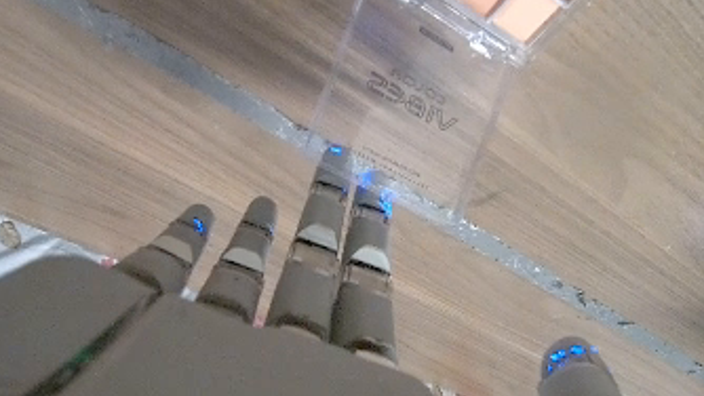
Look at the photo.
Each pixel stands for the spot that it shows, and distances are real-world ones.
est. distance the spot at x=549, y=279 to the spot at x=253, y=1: 0.266 m
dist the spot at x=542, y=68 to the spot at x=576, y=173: 0.073 m
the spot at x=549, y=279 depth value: 0.342 m
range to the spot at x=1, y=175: 0.335 m
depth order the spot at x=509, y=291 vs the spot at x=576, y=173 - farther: the spot at x=509, y=291
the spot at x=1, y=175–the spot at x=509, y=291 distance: 0.386 m
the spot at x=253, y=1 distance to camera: 0.196 m
